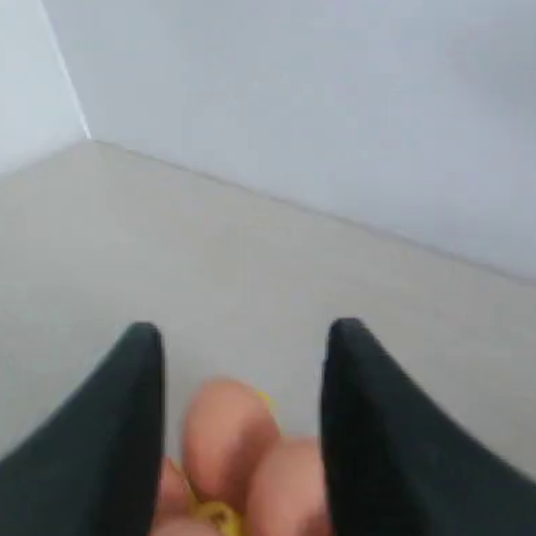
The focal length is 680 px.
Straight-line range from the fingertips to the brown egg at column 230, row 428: 16 cm.
